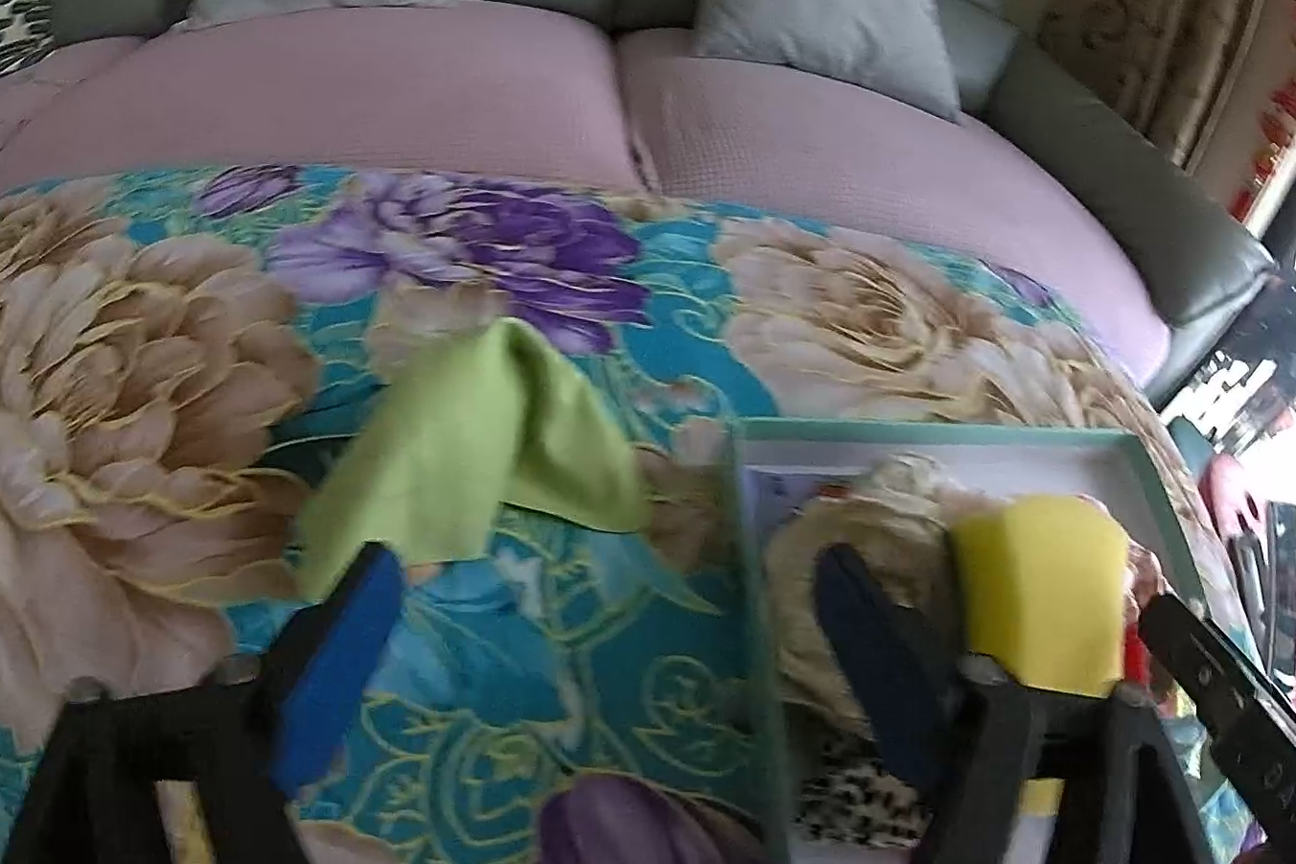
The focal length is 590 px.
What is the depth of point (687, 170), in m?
0.461
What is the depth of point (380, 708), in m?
0.159
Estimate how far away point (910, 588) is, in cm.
16.3
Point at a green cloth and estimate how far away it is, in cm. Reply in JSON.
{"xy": [474, 450], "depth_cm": 18.7}
